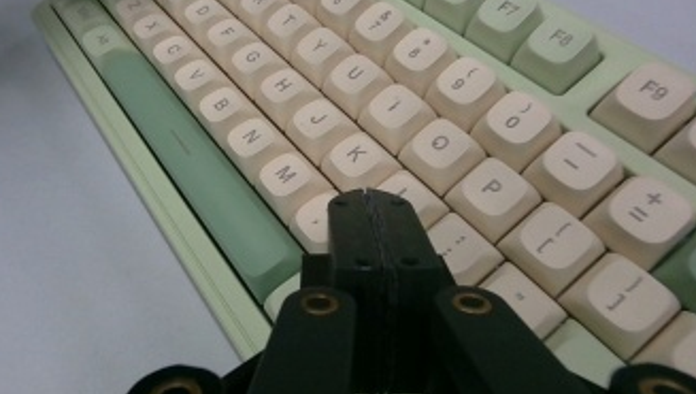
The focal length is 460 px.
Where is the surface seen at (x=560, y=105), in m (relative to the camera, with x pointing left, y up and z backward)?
(-0.060, 0.026, -0.134)

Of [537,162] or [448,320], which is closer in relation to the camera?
[448,320]

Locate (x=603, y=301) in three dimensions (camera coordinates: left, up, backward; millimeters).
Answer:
(-56, -23, -104)

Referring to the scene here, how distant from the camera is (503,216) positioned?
117mm

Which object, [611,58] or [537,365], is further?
[611,58]

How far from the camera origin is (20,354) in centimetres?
14.8

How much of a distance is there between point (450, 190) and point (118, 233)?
120 millimetres

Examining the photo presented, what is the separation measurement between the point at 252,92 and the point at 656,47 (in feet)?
0.487

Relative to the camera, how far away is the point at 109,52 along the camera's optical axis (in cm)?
17.7

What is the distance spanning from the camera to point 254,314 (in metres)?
0.121

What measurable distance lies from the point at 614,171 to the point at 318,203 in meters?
0.074

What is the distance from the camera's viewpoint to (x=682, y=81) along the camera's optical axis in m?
0.119

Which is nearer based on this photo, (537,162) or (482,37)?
(537,162)

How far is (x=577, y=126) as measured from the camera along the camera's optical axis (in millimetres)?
129

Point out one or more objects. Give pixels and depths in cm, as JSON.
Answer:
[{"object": "keyboard", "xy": [386, 111], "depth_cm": 13.8}]

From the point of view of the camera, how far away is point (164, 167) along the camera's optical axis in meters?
0.148

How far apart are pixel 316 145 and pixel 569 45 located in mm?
77

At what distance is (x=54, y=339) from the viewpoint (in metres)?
0.149
